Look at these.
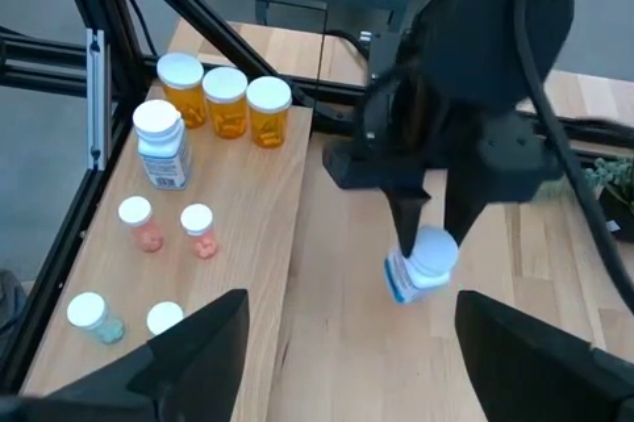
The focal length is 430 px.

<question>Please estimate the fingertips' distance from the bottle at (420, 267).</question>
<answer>25.2 cm</answer>
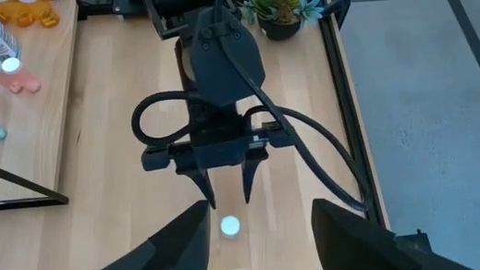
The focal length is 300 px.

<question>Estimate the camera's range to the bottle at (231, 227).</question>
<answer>46.5 cm</answer>
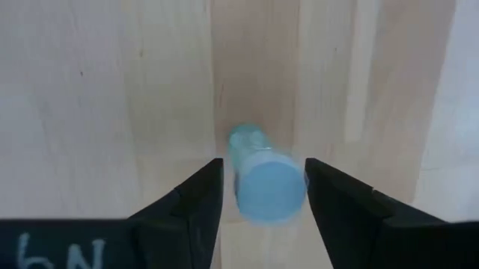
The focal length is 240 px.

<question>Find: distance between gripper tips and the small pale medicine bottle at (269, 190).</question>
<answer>1.6 cm</answer>
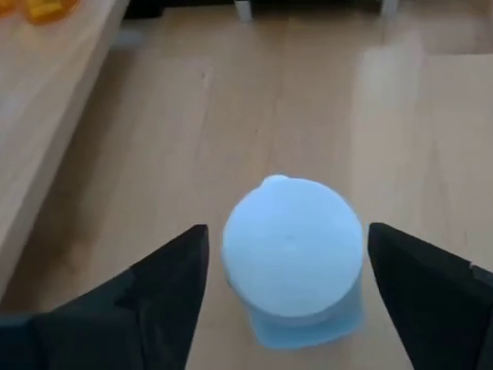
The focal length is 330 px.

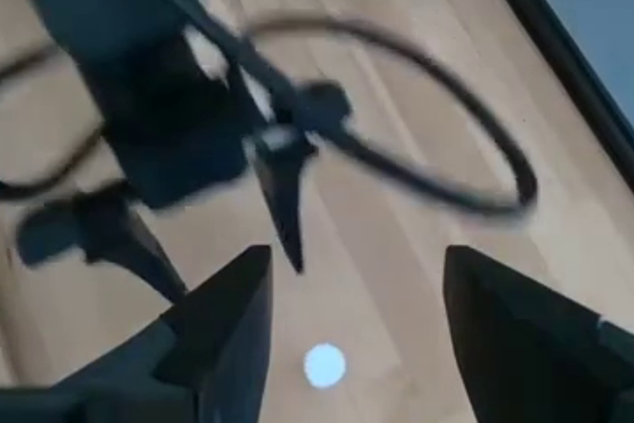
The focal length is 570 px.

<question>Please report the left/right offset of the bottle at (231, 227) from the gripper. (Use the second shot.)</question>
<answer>left by 1.6 cm</answer>
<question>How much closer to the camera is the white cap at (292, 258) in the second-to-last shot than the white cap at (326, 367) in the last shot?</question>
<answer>33.4 cm</answer>
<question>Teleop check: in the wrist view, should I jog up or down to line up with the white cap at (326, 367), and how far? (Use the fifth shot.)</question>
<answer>down by 21.9 cm</answer>
